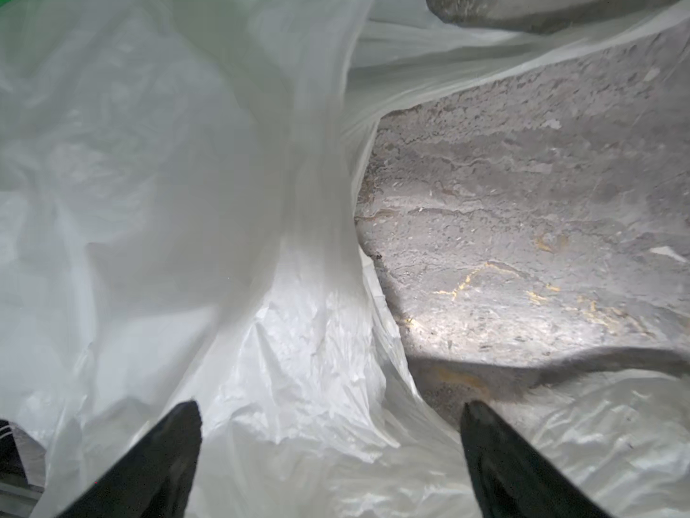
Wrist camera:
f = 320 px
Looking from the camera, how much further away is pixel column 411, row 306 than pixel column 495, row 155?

Roughly 3.2 cm.

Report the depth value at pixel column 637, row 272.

Estimated at 16.6 cm.

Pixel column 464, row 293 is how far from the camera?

About 18.7 cm.

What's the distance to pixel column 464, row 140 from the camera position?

The camera is 16.5 cm from pixel column 464, row 140.

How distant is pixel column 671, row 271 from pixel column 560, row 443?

~9.9 cm

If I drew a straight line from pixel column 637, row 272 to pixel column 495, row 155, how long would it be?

I get 8.9 cm.

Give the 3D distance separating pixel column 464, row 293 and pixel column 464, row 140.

roughly 7.9 cm

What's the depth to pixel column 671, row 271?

16.3 cm from the camera.

